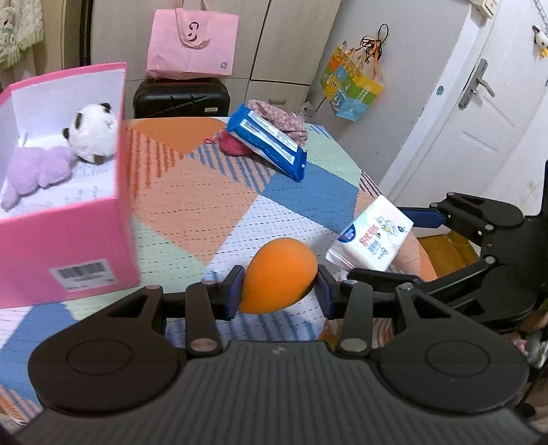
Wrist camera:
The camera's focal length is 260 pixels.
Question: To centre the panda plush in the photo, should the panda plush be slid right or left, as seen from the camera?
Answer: Right.

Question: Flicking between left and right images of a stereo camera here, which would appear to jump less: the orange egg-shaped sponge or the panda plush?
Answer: The panda plush.

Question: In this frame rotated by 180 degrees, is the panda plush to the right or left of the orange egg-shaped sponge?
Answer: Right.

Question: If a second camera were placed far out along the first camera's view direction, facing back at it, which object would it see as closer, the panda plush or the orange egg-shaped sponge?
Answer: The panda plush.

